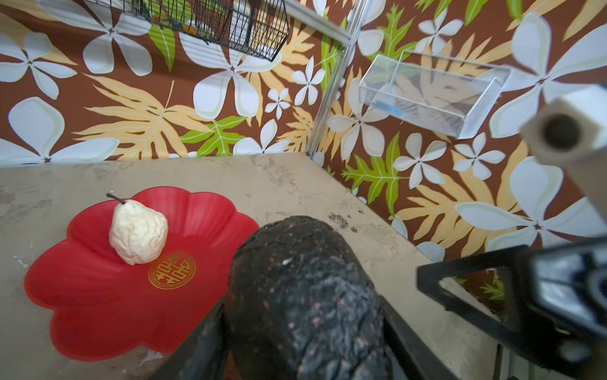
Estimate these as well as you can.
Prompt: Taking depth into account, what's the distance between the spot at pixel (467,103) and the spot at pixel (79,123)?
[A] 0.43 m
[B] 0.84 m
Response: B

Prompt: Estimate depth: the spot at pixel (79,123).
[A] 0.42 m
[B] 0.89 m
[C] 1.90 m
[D] 0.20 m
Response: A

Prompt: Estimate the camera's range to the spot at pixel (53,29).
[A] 0.08 m
[B] 0.34 m
[C] 0.16 m
Response: B

Prompt: Depth ordering question: the spot at pixel (338,55) in front of the spot at pixel (416,341) relative to the camera?
[A] Yes
[B] No
Response: B

Prompt: is the spot at pixel (472,53) closer than 1 m to the camera
[A] No
[B] Yes
Response: B

Prompt: So how far away from us is the spot at pixel (180,209) in this picture?
[A] 0.66 m
[B] 0.37 m
Response: B

Prompt: Camera-to-spot at pixel (467,103) range?
[A] 0.51 m
[B] 0.30 m
Response: A

Prompt: Estimate how far the spot at pixel (472,53) lies from the spot at pixel (180,209) in the physical scene.
[A] 0.70 m
[B] 0.37 m
Response: A

